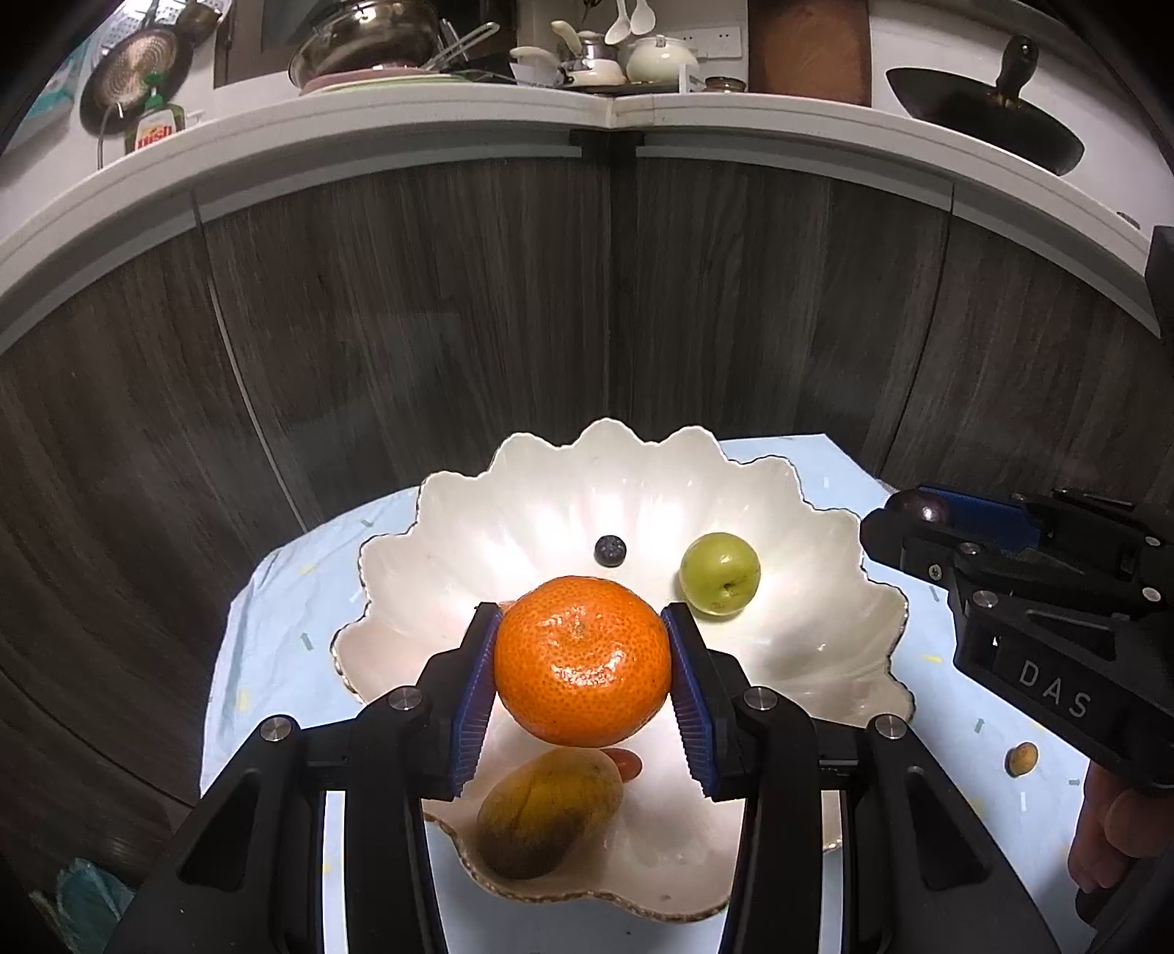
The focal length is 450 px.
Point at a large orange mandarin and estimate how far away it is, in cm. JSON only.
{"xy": [580, 654], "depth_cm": 9.2}
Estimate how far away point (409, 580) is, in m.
0.236
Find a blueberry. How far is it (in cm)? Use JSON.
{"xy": [609, 548], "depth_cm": 28.9}
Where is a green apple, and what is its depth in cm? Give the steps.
Position in the image: (719, 574)
Endpoints: (706, 614), (733, 535)
Size in pixels = √((733 - 706)² + (614 - 535)²) = 83 px
Actual size ≈ 4.7 cm
Distance from the camera = focal length · actual size / size in pixels = 450 · 4.7 / 83 = 25.5 cm
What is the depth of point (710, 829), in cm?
15.7
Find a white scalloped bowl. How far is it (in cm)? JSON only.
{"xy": [817, 634], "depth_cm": 22.7}
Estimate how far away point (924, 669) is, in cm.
21.6
